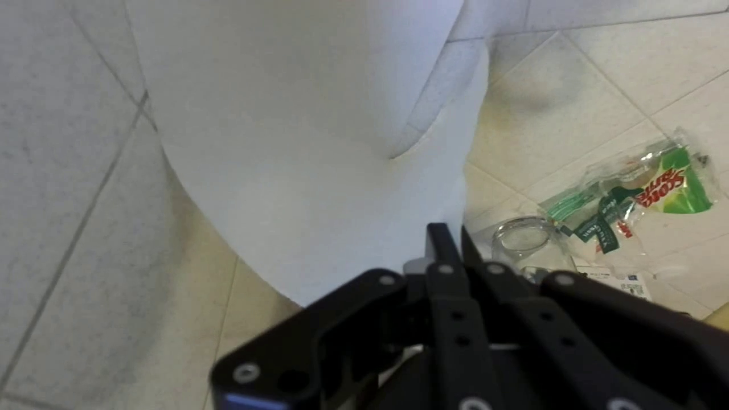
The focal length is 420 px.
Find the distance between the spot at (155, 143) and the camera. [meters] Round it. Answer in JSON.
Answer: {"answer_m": 0.18}
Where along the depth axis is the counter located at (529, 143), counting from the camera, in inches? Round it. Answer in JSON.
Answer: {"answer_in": 12}
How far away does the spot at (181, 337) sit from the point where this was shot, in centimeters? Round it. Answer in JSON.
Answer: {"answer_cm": 20}
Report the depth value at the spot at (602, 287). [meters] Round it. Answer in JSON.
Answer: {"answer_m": 0.12}
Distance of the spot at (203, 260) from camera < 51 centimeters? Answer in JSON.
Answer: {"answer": true}
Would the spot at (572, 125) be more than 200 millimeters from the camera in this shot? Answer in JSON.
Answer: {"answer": true}
